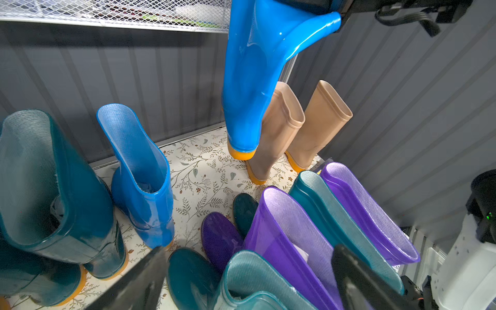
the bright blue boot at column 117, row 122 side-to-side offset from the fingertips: Left 0.20 m
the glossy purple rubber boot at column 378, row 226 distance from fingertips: 0.24 m
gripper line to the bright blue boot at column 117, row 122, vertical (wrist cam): Up 0.01 m
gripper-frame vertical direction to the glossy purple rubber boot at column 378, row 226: Down
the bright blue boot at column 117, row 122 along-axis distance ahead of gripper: 0.20 m
